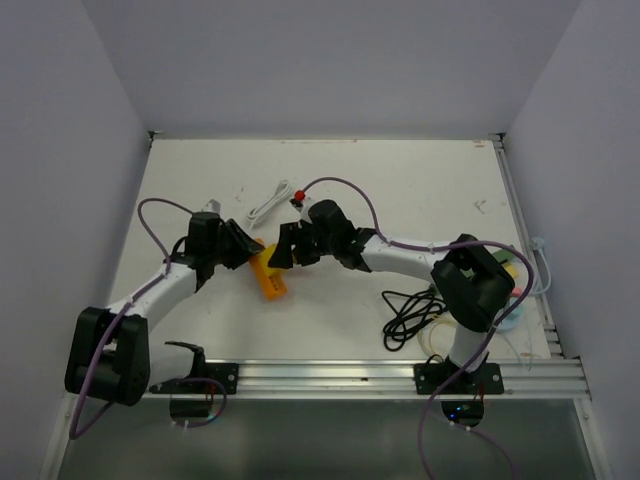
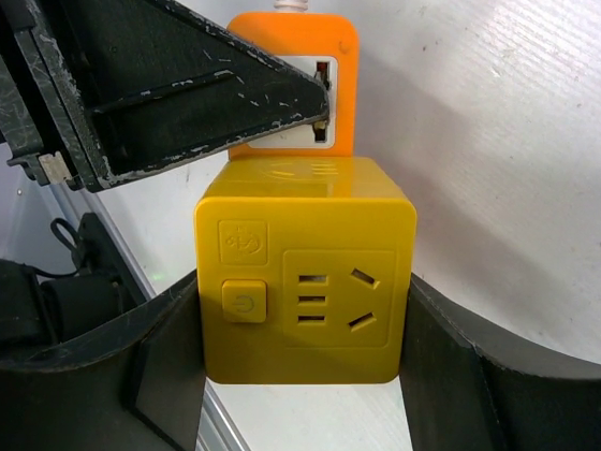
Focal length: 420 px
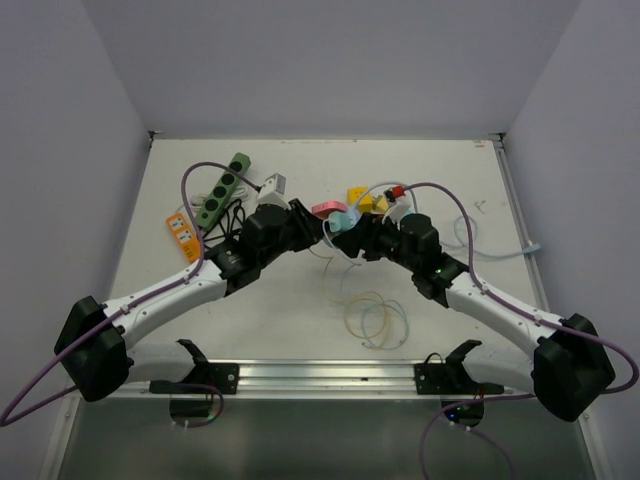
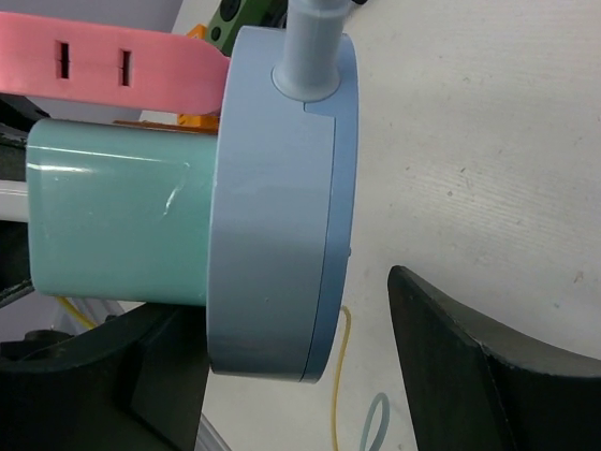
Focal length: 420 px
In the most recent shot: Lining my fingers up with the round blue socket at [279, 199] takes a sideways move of 0.4 cm left.
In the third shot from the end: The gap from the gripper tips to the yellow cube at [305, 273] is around 3.6 cm.
